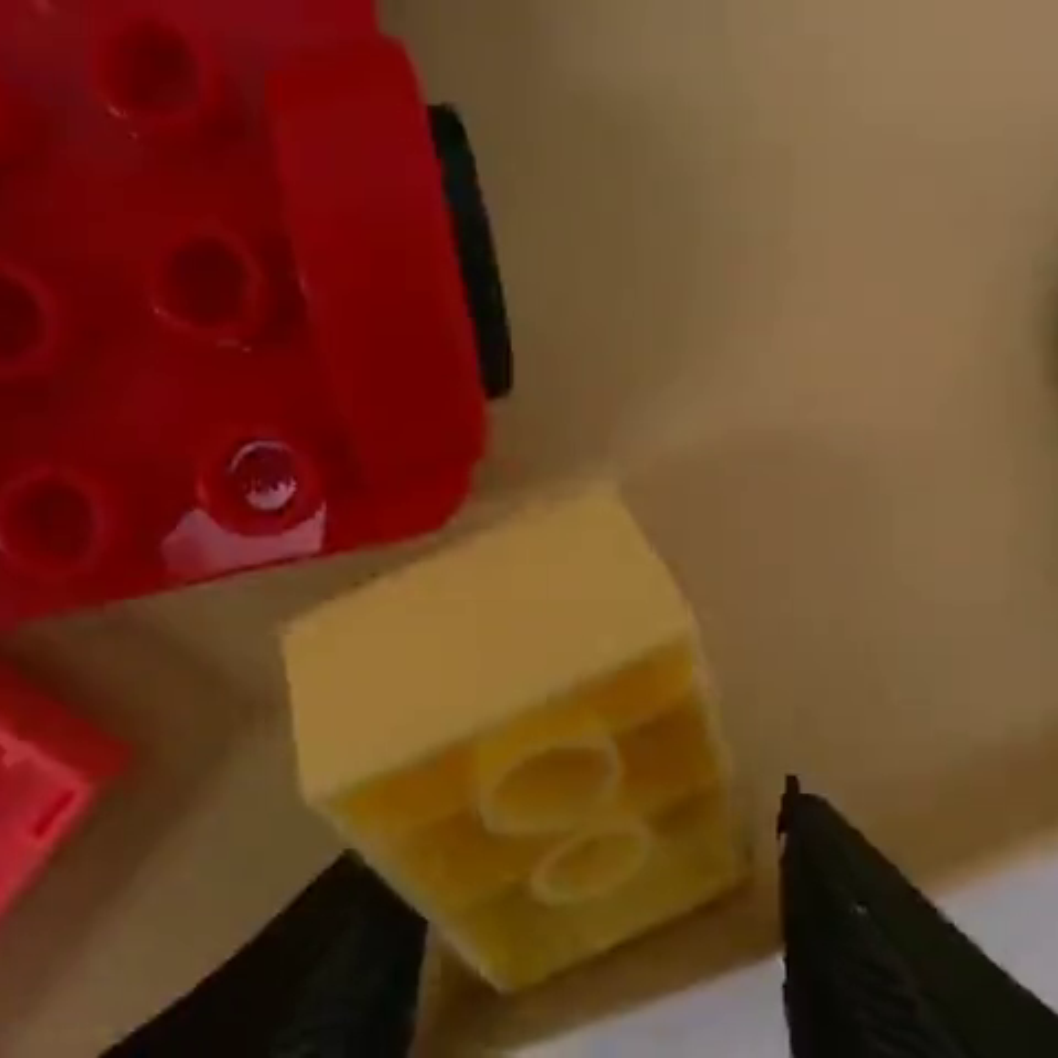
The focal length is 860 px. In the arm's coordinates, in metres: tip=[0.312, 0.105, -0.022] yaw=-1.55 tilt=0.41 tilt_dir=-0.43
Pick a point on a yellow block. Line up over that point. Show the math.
Yellow block: pixel (497, 640)
Where the gripper would land: (605, 849)
Offset right in the image ≈ -0.012 m
Offset up in the image ≈ 0.028 m
Image right, in the arm's axes = (cos(yaw), sin(yaw)) = (cos(-1.55), sin(-1.55)) = (0.021, -1.000)
Image up, in the arm's axes = (-sin(yaw), cos(yaw)) = (1.000, 0.021)
Move = offset right × image right + offset up × image up = -0.012 × (0.021, -1.000) + 0.028 × (1.000, 0.021) = (0.028, 0.013) m
New position = tip + move = (0.312, 0.105) + (0.028, 0.013) = (0.340, 0.118) m
Length of the move = √(0.028² + 0.013²) = 0.031 m
Already lined up (within 0.02 m)? 0.031 ≥ 0.02, so no
